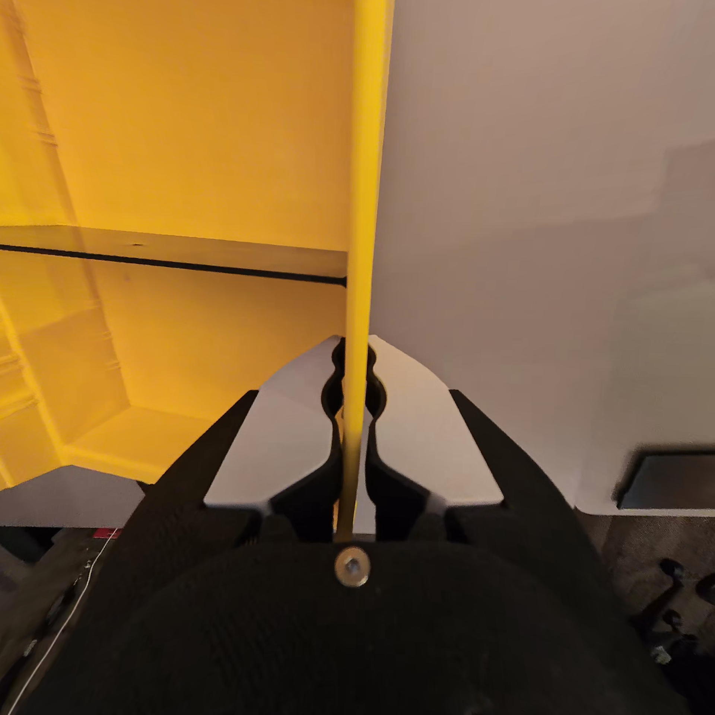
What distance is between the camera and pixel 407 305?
0.698 feet

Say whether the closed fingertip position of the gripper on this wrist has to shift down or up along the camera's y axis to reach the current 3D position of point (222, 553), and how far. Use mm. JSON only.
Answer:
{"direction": "down", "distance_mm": 43}

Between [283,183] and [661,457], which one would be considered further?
[661,457]

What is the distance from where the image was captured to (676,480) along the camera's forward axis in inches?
11.11

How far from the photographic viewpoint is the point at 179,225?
0.167 meters

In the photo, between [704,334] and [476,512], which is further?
[704,334]

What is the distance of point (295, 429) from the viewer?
0.268 ft

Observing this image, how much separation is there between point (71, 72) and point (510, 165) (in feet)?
0.752

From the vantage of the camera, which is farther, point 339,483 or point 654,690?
point 339,483

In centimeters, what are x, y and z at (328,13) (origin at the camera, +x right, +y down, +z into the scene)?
(-1.2, -14.0, 12.3)

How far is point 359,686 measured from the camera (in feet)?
0.127

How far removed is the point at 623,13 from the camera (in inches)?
5.57

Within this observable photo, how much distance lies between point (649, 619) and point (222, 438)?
2073mm

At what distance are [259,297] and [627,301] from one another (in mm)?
239

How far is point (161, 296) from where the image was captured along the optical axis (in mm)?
186

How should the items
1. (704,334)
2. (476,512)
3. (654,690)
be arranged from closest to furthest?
1. (654,690)
2. (476,512)
3. (704,334)

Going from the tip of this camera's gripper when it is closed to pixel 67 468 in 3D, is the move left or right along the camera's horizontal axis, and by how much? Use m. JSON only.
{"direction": "left", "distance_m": 0.315}

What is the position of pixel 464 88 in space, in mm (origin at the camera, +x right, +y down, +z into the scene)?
(57, -142, 158)

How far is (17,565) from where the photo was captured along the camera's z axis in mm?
1857

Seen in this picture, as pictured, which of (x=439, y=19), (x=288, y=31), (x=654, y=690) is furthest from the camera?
(x=439, y=19)

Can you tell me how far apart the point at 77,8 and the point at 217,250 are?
12.2 cm

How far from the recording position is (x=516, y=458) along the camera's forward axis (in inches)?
2.89

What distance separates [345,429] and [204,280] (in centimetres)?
13.5

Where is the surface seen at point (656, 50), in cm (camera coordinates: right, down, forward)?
(14.6, -15.0, 14.7)

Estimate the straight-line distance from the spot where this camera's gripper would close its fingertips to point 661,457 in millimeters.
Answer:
317

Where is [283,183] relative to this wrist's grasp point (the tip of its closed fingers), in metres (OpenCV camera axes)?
(-0.036, -0.080, 0.004)

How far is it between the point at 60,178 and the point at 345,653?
24.8 centimetres
